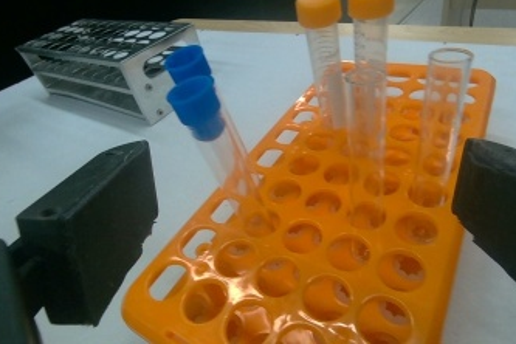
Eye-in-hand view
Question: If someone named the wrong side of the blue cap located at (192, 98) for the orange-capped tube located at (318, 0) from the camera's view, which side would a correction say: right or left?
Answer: right

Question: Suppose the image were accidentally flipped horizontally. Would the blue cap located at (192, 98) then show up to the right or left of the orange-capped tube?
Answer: right

